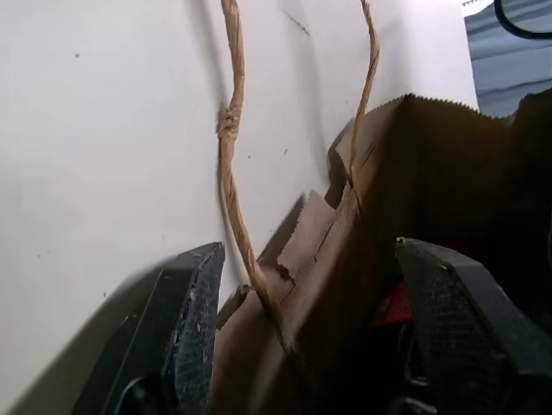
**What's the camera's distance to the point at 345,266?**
It's 151 millimeters away.

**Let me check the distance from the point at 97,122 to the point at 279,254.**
About 69 millimeters.

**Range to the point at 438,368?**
The depth is 82 millimeters.

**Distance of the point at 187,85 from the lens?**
105 millimeters from the camera.

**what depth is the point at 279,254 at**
It's about 129 millimeters away.

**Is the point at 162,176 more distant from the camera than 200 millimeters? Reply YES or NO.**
NO

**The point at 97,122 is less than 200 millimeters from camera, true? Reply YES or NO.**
YES

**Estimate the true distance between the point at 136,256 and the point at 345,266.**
They're about 87 millimeters apart.

